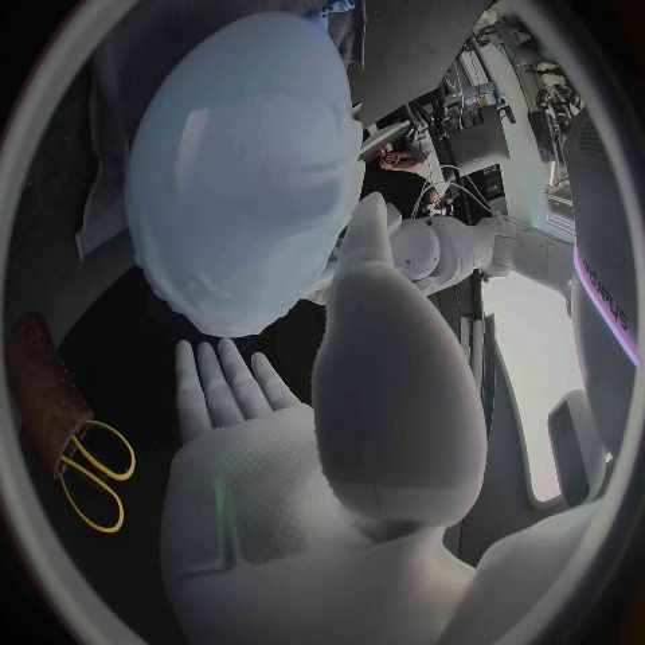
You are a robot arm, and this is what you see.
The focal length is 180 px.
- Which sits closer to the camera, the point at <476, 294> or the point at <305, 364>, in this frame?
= point at <476, 294>
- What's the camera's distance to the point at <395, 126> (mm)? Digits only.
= 984
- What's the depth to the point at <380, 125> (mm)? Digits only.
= 1124
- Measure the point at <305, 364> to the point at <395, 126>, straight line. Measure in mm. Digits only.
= 1486
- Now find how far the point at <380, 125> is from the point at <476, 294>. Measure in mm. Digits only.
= 1364
